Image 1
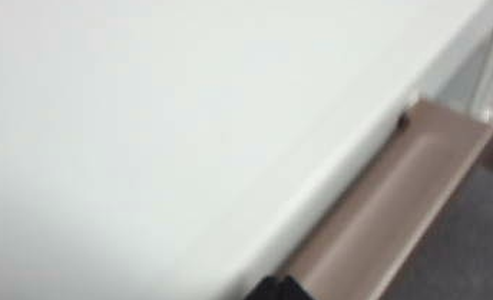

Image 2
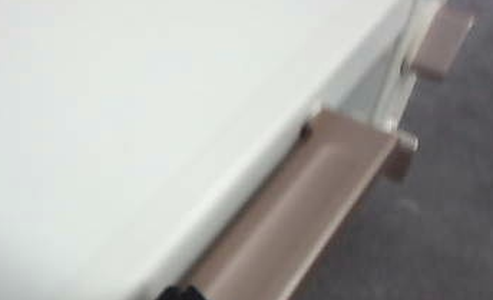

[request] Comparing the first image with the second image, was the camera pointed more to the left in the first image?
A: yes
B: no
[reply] A
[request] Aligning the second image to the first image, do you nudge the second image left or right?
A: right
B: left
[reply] A
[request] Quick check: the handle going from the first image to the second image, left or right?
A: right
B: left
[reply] B
